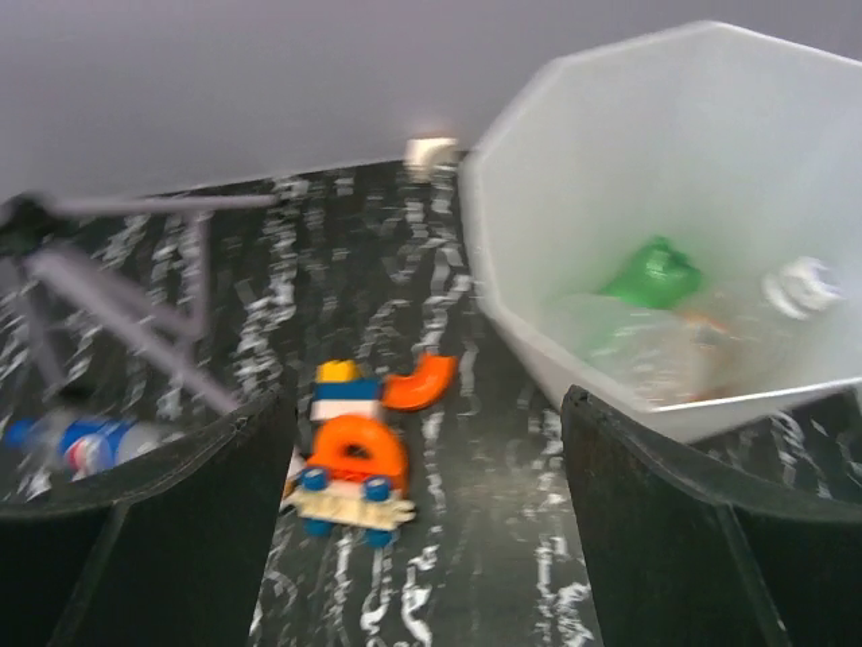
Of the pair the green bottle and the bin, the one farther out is the green bottle.
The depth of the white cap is 306 mm.
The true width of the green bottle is 56 mm.
